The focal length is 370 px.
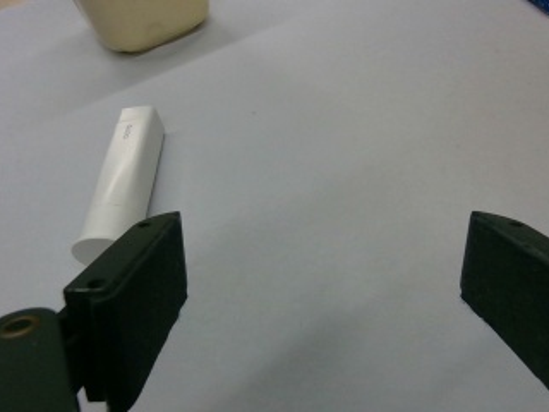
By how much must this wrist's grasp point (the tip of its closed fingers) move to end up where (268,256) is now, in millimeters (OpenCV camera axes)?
(-18, 14, 50)

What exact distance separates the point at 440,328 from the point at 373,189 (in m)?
0.069

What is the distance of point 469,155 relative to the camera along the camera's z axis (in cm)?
18.2

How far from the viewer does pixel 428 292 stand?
5.67 inches

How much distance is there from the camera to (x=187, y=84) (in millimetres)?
244

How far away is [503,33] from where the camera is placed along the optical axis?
239mm

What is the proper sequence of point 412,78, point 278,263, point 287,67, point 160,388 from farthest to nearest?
point 287,67 → point 412,78 → point 278,263 → point 160,388

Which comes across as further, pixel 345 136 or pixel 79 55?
pixel 79 55

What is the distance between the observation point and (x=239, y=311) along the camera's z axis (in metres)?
0.150

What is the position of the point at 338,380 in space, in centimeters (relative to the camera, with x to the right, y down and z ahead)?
(2.3, 6.1, 13.0)

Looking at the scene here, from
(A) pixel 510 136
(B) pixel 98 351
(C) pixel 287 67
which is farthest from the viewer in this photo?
(C) pixel 287 67

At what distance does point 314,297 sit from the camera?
14.9 centimetres

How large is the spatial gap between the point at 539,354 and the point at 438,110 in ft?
0.530

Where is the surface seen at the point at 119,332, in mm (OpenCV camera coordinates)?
(-27, 22, 66)

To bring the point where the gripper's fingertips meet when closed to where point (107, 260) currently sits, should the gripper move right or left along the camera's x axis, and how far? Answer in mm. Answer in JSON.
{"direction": "left", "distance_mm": 48}

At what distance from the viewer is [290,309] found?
0.147 metres

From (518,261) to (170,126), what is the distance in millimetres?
194

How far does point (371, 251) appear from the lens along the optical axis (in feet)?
0.518

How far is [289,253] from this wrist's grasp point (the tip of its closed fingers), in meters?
0.052

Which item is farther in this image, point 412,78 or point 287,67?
point 287,67

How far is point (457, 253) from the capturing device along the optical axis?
6.01 inches

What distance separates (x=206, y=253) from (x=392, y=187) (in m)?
0.092

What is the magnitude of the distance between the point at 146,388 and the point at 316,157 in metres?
0.128

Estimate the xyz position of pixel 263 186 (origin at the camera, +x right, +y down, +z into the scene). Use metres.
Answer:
(-0.005, -0.010, 0.187)

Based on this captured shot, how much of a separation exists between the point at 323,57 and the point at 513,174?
138 mm

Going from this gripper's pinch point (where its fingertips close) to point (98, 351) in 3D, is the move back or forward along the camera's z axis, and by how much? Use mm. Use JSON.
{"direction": "back", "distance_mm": 47}

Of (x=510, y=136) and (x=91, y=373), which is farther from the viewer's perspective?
(x=510, y=136)
